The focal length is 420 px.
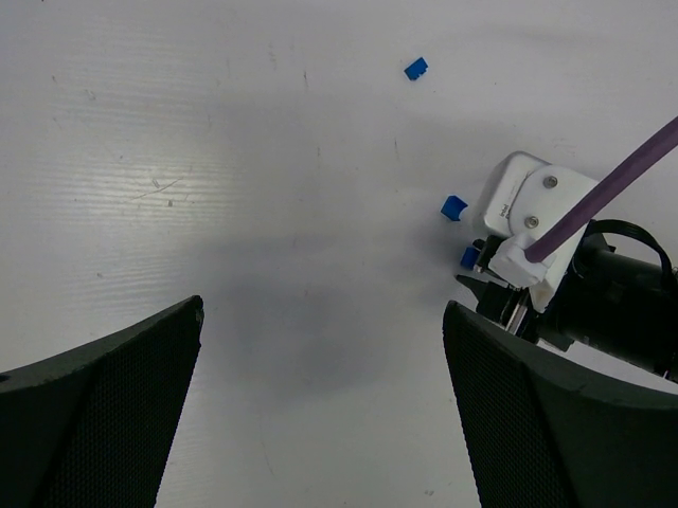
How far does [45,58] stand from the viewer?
0.254 m

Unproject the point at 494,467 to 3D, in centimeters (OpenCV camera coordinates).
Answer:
(3.8, 5.1, 9.9)

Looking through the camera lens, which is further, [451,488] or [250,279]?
[451,488]

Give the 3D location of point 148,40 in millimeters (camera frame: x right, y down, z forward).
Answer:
(-124, -142, 270)

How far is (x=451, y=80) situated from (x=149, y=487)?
1.124ft

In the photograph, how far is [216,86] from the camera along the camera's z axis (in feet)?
0.936

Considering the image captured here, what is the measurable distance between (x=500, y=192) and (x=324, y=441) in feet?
0.796

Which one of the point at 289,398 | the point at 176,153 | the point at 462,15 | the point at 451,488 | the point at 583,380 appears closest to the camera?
the point at 583,380

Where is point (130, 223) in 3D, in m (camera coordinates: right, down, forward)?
(-0.138, -0.022, 0.275)

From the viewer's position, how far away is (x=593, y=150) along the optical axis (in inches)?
15.45

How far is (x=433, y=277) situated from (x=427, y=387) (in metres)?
0.095

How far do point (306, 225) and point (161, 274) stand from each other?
0.108 m

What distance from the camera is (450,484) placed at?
369 mm

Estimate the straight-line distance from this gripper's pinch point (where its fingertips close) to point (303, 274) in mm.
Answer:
166

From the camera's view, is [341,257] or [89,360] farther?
[341,257]

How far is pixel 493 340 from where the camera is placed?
0.337 ft

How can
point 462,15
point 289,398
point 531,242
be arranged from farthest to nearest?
point 462,15, point 289,398, point 531,242

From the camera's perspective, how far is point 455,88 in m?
0.343

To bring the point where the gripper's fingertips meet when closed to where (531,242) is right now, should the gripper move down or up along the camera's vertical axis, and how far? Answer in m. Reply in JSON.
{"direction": "up", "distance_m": 0.023}

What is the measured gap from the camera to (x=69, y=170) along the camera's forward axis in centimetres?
26.2

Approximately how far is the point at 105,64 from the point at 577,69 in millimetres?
393

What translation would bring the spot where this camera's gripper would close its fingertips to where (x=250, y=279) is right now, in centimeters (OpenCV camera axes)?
(-5.7, -0.1, 15.3)

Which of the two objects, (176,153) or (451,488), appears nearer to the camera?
(176,153)

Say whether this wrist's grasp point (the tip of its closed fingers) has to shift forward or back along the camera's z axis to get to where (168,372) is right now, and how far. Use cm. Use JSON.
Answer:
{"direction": "back", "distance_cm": 2.9}

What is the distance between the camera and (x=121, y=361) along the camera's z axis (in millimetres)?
94

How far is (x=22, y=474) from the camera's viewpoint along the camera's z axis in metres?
0.067

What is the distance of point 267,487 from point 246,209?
0.701 ft
